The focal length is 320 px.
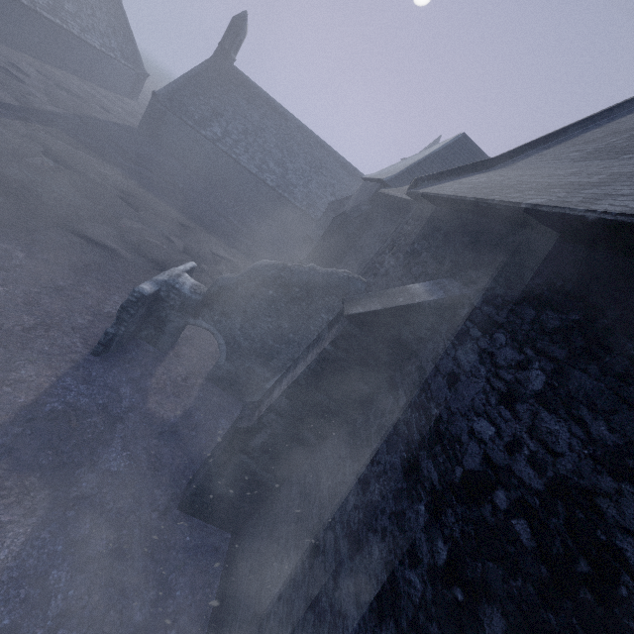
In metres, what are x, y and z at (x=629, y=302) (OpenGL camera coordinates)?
(2.24, 0.10, -2.27)

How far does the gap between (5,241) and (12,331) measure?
11.0 ft

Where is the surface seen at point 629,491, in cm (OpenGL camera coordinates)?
(169, -94, -171)

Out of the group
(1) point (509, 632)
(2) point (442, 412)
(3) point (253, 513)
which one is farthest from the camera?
(3) point (253, 513)

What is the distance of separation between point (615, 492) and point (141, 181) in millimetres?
21075

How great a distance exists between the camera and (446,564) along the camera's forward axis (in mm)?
2305

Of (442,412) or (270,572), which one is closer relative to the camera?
(442,412)

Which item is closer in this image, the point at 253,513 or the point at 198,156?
the point at 253,513

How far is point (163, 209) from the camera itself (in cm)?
1634

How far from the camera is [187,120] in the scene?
26.7 m

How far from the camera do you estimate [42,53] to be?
24531mm

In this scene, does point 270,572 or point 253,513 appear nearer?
point 270,572

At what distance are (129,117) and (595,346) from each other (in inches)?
1439

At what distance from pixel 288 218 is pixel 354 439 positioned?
2794cm

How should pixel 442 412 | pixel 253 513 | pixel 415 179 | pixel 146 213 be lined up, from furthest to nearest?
pixel 146 213 → pixel 415 179 → pixel 253 513 → pixel 442 412

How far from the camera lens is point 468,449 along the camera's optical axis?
2.70m

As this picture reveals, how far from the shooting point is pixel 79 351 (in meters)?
6.93

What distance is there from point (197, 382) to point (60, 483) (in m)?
3.64

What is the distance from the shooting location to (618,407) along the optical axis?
6.45ft

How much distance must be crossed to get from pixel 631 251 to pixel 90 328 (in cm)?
942

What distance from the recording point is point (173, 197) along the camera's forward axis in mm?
18750

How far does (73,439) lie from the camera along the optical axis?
5.52 m

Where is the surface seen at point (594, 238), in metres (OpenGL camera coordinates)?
(2.36, 0.67, -2.70)
